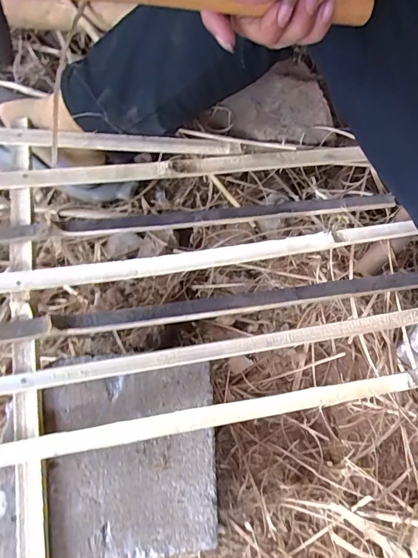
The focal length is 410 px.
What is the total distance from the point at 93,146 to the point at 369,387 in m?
0.46

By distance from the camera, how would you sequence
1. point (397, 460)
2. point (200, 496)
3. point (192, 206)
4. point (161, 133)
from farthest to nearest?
point (192, 206) > point (161, 133) > point (397, 460) > point (200, 496)

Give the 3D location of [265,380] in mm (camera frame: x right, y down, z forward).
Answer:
(78, 133, 517)

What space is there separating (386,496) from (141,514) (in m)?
0.26

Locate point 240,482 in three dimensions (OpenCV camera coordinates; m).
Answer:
(0.042, 0.243, 0.477)

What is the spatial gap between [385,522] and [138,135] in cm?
55.3

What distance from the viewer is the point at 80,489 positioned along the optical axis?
1.359 feet

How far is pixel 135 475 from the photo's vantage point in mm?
421

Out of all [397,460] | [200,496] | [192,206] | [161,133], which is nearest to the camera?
[200,496]

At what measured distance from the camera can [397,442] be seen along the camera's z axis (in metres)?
0.48

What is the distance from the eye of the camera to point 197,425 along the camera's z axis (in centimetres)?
41.5

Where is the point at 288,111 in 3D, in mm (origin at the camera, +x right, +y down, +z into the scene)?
(119, -238, 575)

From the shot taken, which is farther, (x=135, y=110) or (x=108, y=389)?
(x=135, y=110)

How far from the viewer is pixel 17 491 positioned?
1.348ft

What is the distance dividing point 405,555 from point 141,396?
1.069 feet

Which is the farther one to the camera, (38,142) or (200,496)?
(38,142)

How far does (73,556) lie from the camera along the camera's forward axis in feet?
1.30

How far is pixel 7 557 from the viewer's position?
39.5 centimetres

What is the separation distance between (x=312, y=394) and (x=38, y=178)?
1.357 feet

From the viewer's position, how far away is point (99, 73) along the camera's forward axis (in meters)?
0.50

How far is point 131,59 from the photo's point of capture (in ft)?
1.56

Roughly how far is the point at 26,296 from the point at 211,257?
205 mm

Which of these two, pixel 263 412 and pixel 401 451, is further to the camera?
pixel 401 451
